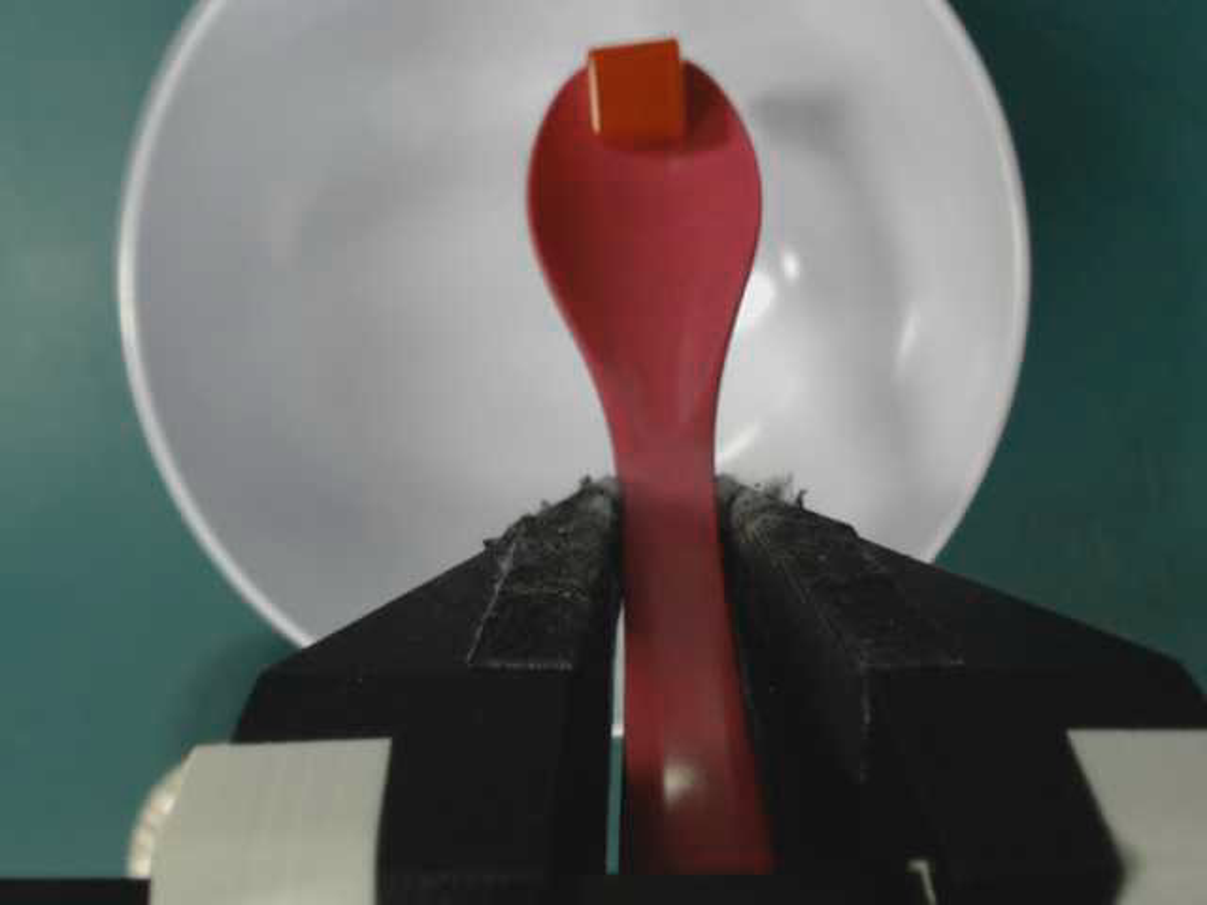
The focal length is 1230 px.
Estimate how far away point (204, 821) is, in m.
0.075
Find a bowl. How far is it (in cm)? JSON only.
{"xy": [342, 340], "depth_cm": 25.0}
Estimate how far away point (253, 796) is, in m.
0.077
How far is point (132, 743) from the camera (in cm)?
29.2
